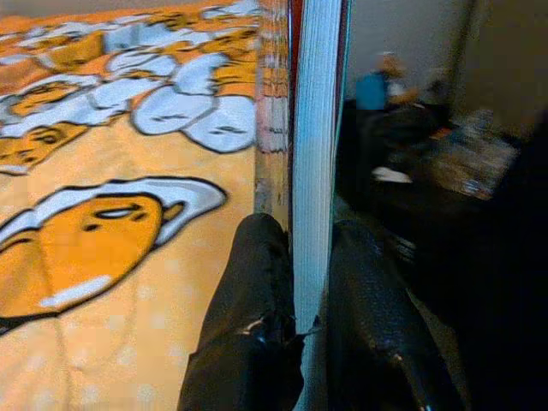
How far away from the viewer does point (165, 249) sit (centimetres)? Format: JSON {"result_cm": 27}
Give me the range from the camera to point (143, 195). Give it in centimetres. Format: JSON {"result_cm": 32}
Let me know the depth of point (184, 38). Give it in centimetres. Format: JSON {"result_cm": 79}
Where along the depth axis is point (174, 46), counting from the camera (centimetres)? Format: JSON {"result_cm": 74}
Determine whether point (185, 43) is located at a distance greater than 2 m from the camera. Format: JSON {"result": false}
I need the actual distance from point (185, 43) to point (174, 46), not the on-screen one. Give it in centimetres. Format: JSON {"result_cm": 3}
